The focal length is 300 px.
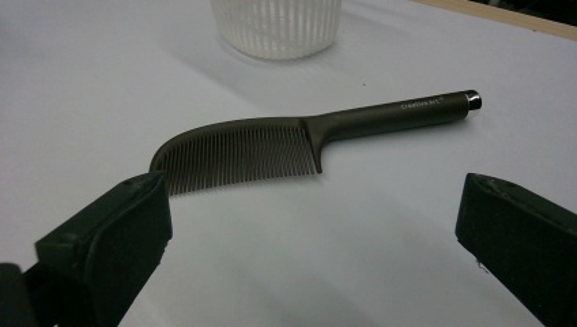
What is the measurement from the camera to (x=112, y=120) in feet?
0.733

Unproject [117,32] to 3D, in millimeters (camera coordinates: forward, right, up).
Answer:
(314, -182, 140)

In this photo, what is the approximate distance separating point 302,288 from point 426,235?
71 mm

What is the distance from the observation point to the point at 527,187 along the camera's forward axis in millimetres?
171

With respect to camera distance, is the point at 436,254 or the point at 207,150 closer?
the point at 436,254

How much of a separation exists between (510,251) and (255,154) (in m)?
0.141

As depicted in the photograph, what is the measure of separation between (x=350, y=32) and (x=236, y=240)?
0.233 meters

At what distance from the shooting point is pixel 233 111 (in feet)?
0.734

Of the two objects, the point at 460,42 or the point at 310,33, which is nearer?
the point at 310,33

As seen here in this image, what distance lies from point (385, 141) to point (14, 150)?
25.8 cm

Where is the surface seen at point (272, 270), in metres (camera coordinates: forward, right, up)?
(0.147, -0.008, -0.053)

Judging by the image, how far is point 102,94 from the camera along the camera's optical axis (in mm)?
244

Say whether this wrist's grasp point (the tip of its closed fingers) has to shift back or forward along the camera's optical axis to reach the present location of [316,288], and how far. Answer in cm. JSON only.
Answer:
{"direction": "forward", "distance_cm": 2.8}

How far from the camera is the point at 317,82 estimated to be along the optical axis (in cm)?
24.2

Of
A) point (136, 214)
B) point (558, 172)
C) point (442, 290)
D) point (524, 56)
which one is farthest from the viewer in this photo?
point (524, 56)

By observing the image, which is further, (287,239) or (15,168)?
(15,168)

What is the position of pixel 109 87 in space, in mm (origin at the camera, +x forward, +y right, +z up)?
(250, -152, 64)

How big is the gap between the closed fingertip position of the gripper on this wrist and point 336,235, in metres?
0.058

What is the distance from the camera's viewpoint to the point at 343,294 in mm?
138

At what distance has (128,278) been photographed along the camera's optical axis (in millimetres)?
65

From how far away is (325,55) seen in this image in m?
0.267

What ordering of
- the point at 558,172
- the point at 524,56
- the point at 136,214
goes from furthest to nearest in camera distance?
the point at 524,56
the point at 558,172
the point at 136,214

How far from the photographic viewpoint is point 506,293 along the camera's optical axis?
0.136 metres

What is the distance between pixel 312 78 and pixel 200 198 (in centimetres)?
13.6

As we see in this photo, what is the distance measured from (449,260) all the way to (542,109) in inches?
5.88

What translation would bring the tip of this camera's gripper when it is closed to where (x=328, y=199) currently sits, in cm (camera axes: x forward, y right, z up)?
(5.9, 1.5, -1.5)

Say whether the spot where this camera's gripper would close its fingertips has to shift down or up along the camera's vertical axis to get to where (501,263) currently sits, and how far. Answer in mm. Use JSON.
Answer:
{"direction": "down", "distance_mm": 18}
